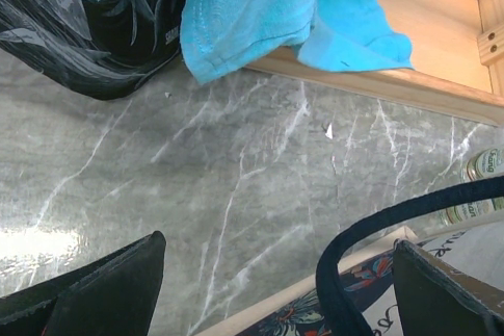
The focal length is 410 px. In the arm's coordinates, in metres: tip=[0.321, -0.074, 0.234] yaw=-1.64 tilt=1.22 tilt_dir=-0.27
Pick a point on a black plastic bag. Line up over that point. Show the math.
Black plastic bag: pixel (98, 30)
Spot straight below the gripper: (155, 285)
Gap right in the picture ~ -0.072 m
Gap up in the picture ~ 0.121 m
Picture right, in the arm's axes = (cos(yaw), sin(yaw)) = (cos(-1.64), sin(-1.64)) = (-0.069, -0.998)
Picture up, in the arm's axes = (-sin(yaw), cos(yaw)) = (0.998, -0.069)
Move = gap right * picture right + gap up * picture up = -0.072 * (-0.069, -0.998) + 0.121 * (0.998, -0.069) = (0.126, 0.064) m
New position = tip + move = (0.321, -0.074) + (0.126, 0.064) = (0.447, -0.010) m
Length of the move = sqrt(0.126**2 + 0.064**2) = 0.141 m
Lined up already (within 0.02 m)? 0.141 >= 0.02, so no
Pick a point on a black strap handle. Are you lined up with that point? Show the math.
Black strap handle: pixel (328, 290)
Spot straight below the gripper: (155, 285)
Gap right in the picture ~ 0.066 m
Gap up in the picture ~ -0.010 m
Picture right, in the arm's axes = (cos(yaw), sin(yaw)) = (cos(-1.64), sin(-1.64)) = (-0.069, -0.998)
Picture up, in the arm's axes = (-sin(yaw), cos(yaw)) = (0.998, -0.069)
Move = gap right * picture right + gap up * picture up = 0.066 * (-0.069, -0.998) + (-0.010) * (0.998, -0.069) = (-0.015, -0.065) m
New position = tip + move = (0.321, -0.074) + (-0.015, -0.065) = (0.306, -0.139) m
Length of the move = sqrt((-0.015)**2 + (-0.065)**2) = 0.067 m
Lined up (within 0.02 m)? 0.067 >= 0.02, so no
